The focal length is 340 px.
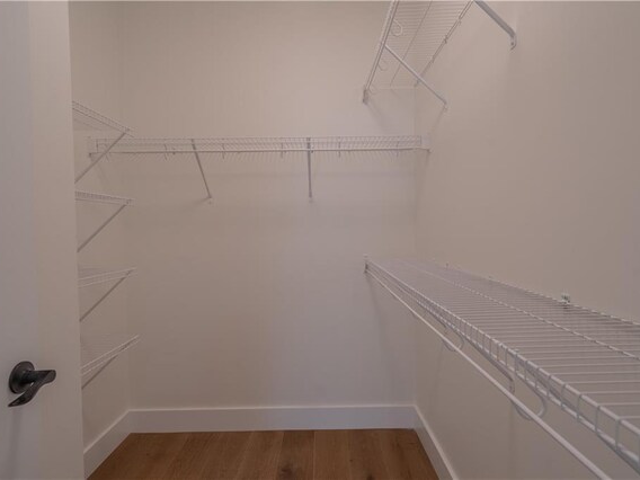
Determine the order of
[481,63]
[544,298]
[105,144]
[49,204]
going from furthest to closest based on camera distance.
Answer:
[105,144], [481,63], [544,298], [49,204]

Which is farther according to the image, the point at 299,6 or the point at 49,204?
the point at 299,6

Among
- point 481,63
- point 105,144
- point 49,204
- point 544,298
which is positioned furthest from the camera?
point 105,144

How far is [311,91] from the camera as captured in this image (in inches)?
84.6

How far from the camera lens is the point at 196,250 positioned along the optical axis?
2168mm

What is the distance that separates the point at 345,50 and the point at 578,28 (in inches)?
61.1

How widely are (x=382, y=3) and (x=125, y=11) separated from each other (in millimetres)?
1588

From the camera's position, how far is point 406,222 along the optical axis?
217 centimetres

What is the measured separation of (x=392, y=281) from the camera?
1443mm

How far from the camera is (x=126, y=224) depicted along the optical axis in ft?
7.05

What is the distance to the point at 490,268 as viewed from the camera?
126 centimetres

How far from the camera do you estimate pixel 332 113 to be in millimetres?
2153

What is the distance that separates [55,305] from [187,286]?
137 cm

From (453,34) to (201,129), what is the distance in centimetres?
150

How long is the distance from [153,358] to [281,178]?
138 cm

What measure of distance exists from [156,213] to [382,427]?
1.94 metres

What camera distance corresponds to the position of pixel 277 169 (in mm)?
2152

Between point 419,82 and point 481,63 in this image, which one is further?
point 419,82

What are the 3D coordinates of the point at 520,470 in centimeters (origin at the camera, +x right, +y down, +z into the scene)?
(61, 71, 104)

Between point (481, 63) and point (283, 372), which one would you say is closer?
point (481, 63)

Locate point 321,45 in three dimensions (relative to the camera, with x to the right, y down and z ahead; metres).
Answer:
(0.01, -1.22, 2.15)

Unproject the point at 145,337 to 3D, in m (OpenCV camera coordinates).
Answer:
(-1.09, 0.61, 2.17)

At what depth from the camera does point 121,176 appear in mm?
2130
